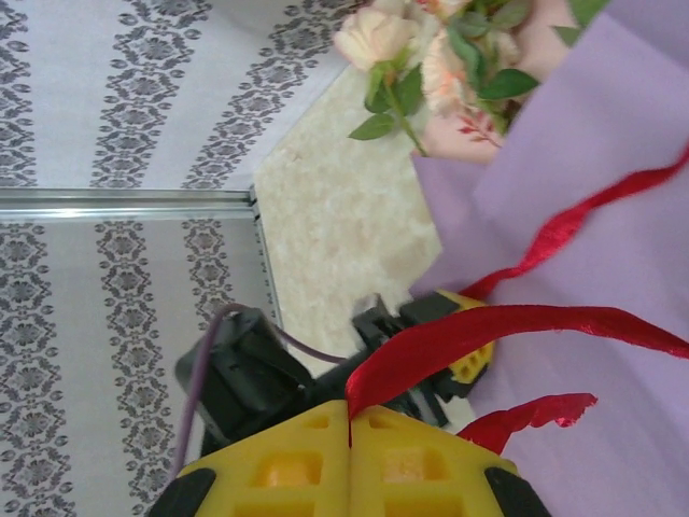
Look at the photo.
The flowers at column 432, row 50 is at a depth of 33.0 cm.
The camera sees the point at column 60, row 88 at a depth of 42.9 cm.
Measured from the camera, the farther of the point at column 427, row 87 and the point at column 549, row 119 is the point at column 427, row 87.
